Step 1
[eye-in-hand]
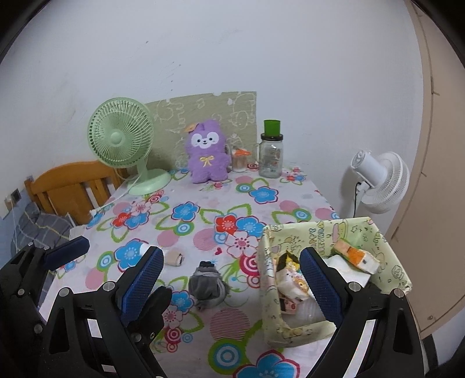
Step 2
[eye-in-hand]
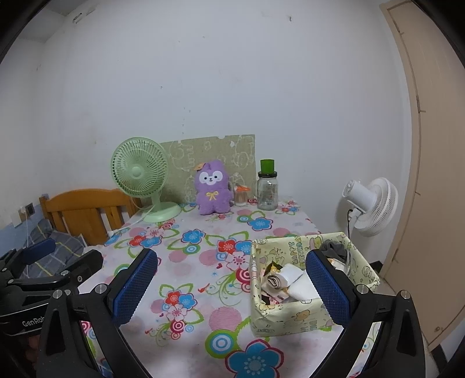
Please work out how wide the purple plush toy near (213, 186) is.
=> approx. 12.8 cm
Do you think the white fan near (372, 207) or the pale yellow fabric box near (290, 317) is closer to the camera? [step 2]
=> the pale yellow fabric box
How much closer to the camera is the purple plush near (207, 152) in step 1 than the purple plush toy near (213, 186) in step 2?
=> 11.9 cm
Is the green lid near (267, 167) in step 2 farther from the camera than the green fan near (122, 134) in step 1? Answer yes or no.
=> yes
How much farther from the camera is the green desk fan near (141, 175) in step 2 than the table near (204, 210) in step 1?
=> 7.5 cm
